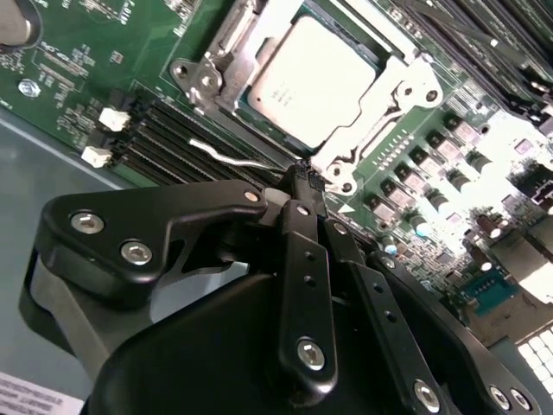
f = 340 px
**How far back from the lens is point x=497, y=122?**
Somewhere near 15.6 cm.

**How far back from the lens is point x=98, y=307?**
Somewhere near 6.8 cm.

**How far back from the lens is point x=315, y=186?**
Somewhere near 14.9 cm.

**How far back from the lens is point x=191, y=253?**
Somewhere near 10.3 cm.

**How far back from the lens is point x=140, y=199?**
Somewhere near 8.7 cm.

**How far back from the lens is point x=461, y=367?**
Somewhere near 8.4 cm.

